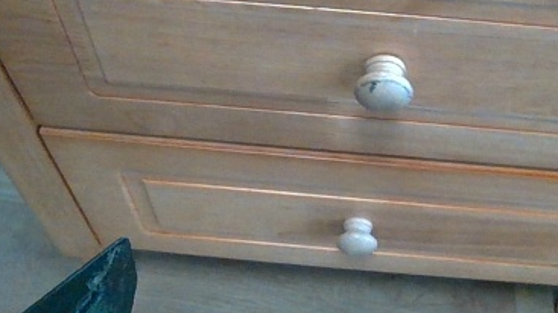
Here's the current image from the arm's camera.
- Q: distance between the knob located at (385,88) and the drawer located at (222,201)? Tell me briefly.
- About 164 millimetres apart.
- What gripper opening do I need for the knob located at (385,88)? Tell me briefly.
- 23 millimetres, roughly.
